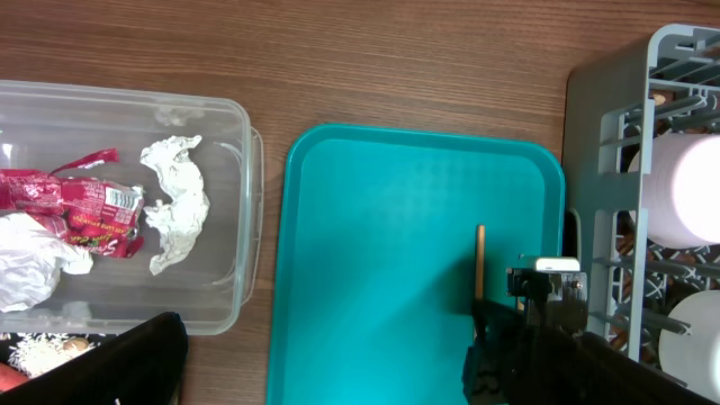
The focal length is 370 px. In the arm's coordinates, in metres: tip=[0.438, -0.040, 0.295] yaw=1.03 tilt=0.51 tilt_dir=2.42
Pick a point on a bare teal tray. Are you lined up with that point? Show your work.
Bare teal tray: at (394, 190)
Where the gripper would land: (331, 247)
Offset right in the image: about 0.067 m
Offset up in the image: about 0.062 m
Image right, in the arm's axes = (cos(yaw), sin(yaw)) = (cos(1.03), sin(1.03)) = (0.515, 0.857)
Image up, in the arm's axes = (-sin(yaw), cos(yaw)) = (-0.857, 0.515)
Move = offset right * image right + offset up * image up = 0.067 * (0.515, 0.857) + 0.062 * (-0.857, 0.515) = (-0.019, 0.089) m
Goal = tip + move = (0.438, -0.040) + (-0.019, 0.089) = (0.419, 0.049) m
Distance to move = sqrt((-0.019)^2 + 0.089^2) = 0.091 m
Lined up (within 0.02 m)? 0.091 >= 0.02, so no
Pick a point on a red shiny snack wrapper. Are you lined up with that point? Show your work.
Red shiny snack wrapper: at (86, 208)
Where the gripper would land: (331, 247)
Offset right in the image: about -0.237 m
Offset up in the image: about 0.036 m
Image right, in the arm's axes = (cos(yaw), sin(yaw)) = (cos(1.03), sin(1.03)) = (0.515, 0.857)
Image up, in the arm's axes = (-sin(yaw), cos(yaw)) = (-0.857, 0.515)
Move = offset right * image right + offset up * image up = -0.237 * (0.515, 0.857) + 0.036 * (-0.857, 0.515) = (-0.153, -0.185) m
Goal = tip + move = (0.438, -0.040) + (-0.153, -0.185) = (0.285, -0.225) m
Distance to move = sqrt((-0.153)^2 + (-0.185)^2) = 0.240 m
Lined up (within 0.02 m)? 0.240 >= 0.02, so no
